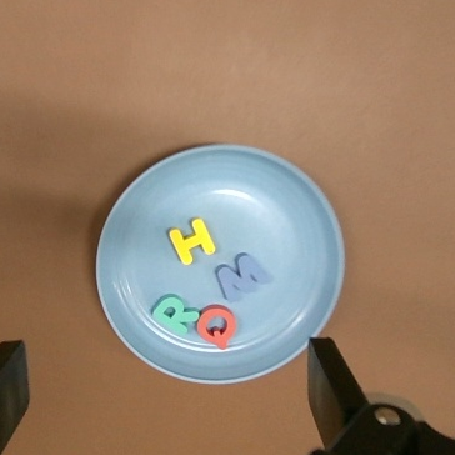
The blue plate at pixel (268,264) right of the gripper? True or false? true
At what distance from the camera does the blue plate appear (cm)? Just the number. 40.2
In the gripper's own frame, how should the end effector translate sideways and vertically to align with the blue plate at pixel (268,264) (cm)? 6.9 right, then 4.7 down
